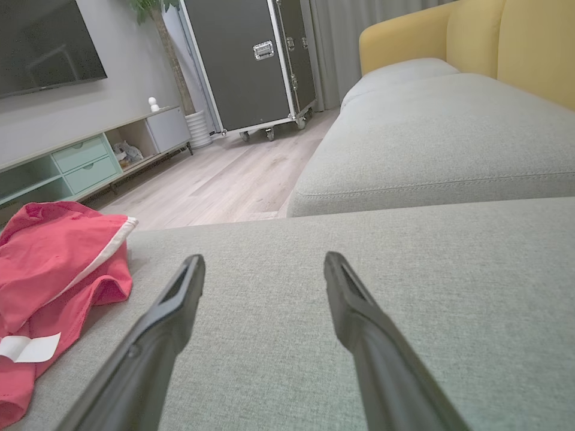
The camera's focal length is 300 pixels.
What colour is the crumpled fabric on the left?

The crumpled fabric is pinkish red with a white strip.

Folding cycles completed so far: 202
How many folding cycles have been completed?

So far, 202 folding cycles have been completed.

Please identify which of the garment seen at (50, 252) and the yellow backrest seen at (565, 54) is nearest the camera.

garment

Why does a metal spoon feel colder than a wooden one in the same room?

Metal conducts heat away from your hand faster than wood does.

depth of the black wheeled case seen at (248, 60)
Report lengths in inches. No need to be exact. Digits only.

94

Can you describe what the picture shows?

Two gripper fingers reach over a sofa seat with a piece of cloth on it, with a TV, a low cabinet, a plant and a large wheeled case in the background.

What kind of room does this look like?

A living room

